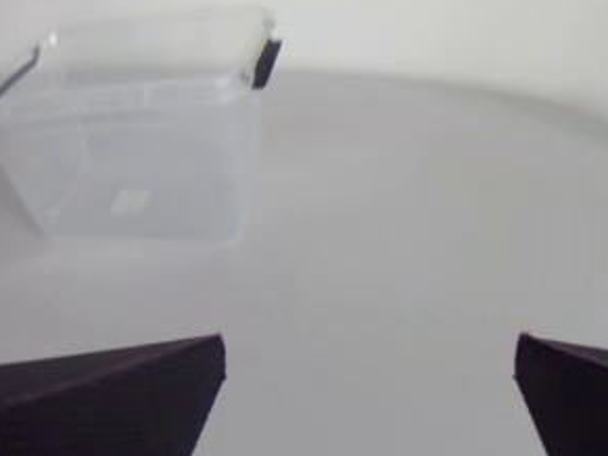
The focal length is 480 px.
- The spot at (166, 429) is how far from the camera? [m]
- 0.087 m.
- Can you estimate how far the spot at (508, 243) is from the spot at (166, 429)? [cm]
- 41.8 cm.
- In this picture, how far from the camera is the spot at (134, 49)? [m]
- 0.477 m.
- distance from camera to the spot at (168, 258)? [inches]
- 17.6 in.
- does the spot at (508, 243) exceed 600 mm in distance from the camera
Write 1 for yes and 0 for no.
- 0
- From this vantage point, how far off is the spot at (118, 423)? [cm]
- 7.2 cm.
